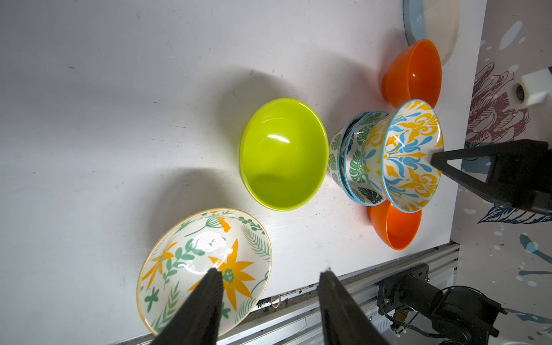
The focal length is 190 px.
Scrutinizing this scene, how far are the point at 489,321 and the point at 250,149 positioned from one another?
0.486 metres

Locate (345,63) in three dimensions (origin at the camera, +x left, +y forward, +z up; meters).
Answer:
(-0.113, 0.301, 0.155)

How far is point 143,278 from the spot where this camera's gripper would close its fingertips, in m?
0.123

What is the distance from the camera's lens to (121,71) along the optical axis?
174mm

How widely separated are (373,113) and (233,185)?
0.638 ft

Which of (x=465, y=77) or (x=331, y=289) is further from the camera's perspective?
(x=465, y=77)

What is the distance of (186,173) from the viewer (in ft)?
0.688

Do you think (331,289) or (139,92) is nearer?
(331,289)

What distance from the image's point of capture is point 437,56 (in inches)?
12.73

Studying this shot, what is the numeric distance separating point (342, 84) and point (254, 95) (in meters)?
0.153

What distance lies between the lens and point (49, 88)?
0.506ft

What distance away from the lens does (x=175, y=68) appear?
194 millimetres

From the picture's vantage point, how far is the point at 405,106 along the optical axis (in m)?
0.224

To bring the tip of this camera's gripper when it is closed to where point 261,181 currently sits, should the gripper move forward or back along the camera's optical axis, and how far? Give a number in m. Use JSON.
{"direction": "forward", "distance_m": 0.143}

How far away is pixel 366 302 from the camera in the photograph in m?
0.394

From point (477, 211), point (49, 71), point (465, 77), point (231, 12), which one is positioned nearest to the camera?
point (49, 71)

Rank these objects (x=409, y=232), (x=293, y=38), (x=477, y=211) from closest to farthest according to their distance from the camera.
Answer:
(x=293, y=38)
(x=409, y=232)
(x=477, y=211)

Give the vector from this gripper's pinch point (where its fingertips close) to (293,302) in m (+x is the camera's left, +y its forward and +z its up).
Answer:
(-0.032, 0.221, -0.154)

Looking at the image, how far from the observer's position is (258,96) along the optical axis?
0.239 metres

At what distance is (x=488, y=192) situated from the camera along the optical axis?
216 mm

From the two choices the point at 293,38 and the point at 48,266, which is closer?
the point at 48,266

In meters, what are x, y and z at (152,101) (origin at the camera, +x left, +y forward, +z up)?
(0.117, 0.188, 0.062)

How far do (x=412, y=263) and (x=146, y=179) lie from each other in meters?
0.575

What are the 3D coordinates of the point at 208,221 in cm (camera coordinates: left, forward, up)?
(7.2, 21.4, -5.4)

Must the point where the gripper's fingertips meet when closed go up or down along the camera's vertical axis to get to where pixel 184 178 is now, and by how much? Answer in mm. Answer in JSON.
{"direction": "up", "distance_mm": 41}

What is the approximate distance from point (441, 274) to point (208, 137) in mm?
732

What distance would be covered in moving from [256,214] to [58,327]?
20.4 cm
